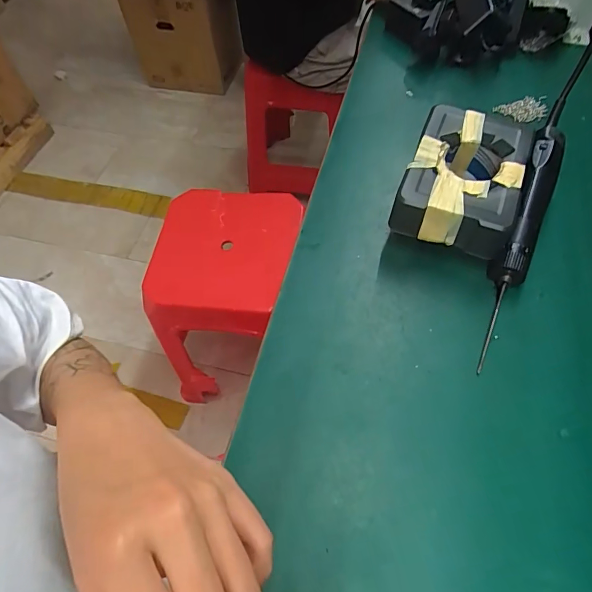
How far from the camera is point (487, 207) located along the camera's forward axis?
392 mm

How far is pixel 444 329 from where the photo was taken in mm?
406

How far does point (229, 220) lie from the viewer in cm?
84.0

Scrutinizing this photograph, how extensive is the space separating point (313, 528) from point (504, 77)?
673 mm

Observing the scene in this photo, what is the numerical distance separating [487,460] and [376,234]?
0.249 meters

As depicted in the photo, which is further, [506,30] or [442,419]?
[506,30]

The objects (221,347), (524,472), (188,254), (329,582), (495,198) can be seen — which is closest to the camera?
(329,582)

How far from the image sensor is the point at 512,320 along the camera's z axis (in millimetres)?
408

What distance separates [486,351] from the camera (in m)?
0.391

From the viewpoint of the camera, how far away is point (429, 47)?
2.062ft

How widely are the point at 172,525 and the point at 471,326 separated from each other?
336 millimetres

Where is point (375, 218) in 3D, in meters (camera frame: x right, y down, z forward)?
(0.093, -0.090, 0.481)

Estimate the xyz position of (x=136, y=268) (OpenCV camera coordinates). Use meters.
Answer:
(-0.553, -0.095, 1.428)

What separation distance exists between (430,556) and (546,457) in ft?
0.416

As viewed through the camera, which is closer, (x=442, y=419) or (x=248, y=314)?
(x=442, y=419)

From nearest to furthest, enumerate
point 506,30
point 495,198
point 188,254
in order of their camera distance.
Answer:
point 495,198 < point 506,30 < point 188,254

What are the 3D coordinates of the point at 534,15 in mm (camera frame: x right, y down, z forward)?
(370, -435, 637)

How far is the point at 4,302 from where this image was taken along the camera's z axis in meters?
0.295

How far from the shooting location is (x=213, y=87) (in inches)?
80.65

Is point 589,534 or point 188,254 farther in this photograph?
point 188,254

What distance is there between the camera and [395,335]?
0.405 metres

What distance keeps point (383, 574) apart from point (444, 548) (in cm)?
5.1

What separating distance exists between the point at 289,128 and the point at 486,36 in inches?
45.60
